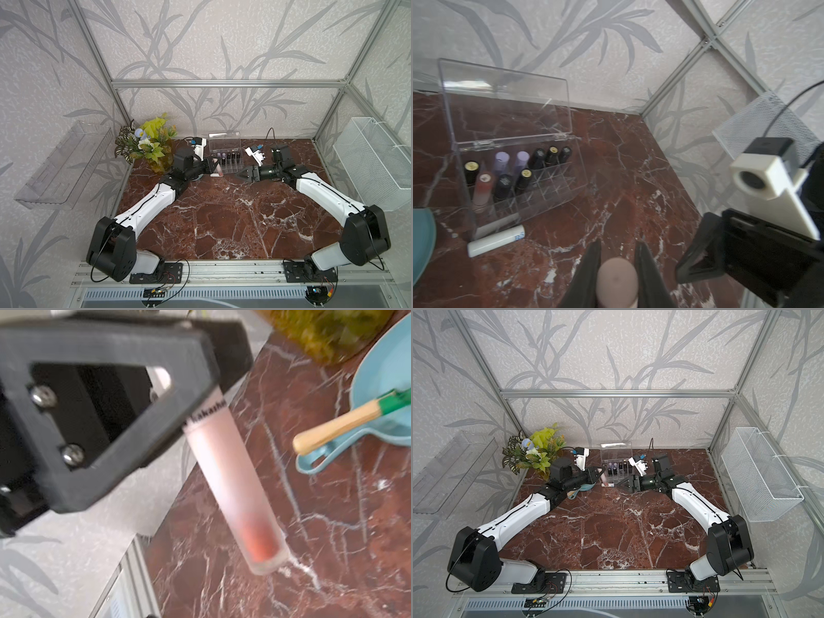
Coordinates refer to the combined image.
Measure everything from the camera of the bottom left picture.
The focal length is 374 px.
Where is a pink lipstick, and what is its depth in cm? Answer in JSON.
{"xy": [234, 478], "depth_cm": 14.0}
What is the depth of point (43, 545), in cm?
73.6
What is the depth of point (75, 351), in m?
0.122
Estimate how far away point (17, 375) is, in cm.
12.9
